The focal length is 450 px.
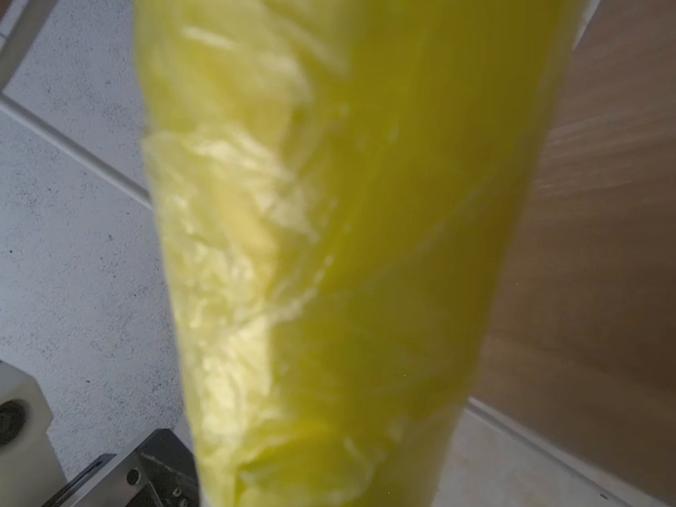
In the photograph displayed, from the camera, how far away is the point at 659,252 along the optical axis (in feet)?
0.37

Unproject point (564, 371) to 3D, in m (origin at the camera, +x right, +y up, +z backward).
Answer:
(0.058, -0.029, -0.118)

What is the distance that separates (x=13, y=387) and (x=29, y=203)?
48.0 cm

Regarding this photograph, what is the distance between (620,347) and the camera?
4.26 inches

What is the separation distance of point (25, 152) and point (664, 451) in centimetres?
65.3

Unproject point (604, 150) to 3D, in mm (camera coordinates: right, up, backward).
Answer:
(81, 29, -144)

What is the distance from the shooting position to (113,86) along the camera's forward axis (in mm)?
564

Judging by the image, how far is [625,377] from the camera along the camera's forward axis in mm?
104

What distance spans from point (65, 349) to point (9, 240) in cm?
14.8

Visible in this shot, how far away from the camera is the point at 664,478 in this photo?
0.09 metres

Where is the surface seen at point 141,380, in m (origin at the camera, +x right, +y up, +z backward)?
(-0.278, -0.168, -0.613)

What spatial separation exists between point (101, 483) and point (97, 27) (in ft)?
1.76

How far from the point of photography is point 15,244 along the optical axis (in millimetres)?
546

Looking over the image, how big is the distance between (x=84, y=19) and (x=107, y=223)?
0.23 m

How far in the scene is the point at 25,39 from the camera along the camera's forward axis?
0.391 feet

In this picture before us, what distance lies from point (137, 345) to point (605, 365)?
24.03 inches

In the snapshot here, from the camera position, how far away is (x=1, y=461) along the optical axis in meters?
0.16

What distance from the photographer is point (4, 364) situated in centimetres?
16.7
